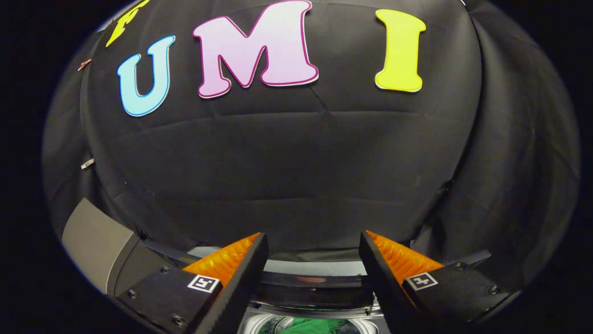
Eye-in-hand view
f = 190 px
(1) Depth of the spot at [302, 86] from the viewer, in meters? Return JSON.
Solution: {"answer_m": 0.482}
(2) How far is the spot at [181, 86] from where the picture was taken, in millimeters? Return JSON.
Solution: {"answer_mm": 503}
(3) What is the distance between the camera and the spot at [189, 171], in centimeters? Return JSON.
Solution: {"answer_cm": 69.0}
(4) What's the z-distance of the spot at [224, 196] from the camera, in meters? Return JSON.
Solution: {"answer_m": 0.738}
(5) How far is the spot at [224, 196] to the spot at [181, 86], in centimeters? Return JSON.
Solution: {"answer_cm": 52.6}
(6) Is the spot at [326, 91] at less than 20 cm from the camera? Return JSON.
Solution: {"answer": false}
